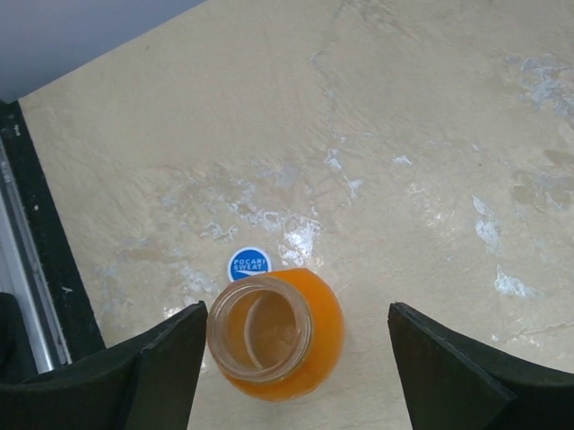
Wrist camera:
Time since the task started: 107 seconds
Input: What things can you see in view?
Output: An orange container, a blue and white disc, dark gripper fingers and a worn beige surface.
Input: camera to the open orange bottle at pixel (284, 336) longer than camera to the blue cap at pixel (249, 265)? Reply YES or NO.
Output: NO
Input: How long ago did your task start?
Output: Your task started 107 seconds ago.
Input: Please tell me the depth of the point at (90, 62) as seen from the camera. Reply in plain English.
Output: Along the camera's viewing axis, the point at (90, 62) is 34.2cm out.
Input: Of the point at (39, 107) and the point at (571, 402), is the latter farther from the camera? Reply YES or NO.
Output: NO
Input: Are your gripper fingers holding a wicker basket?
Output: No, there is no wicker basket in your gripper fingers.
Input: What's the distance to the point at (561, 278) from the camera position? Reply in plain English.
Output: The estimated depth of the point at (561, 278) from the camera is 23.3cm.
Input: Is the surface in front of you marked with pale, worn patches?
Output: Yes, the surface has several pale, worn patches.
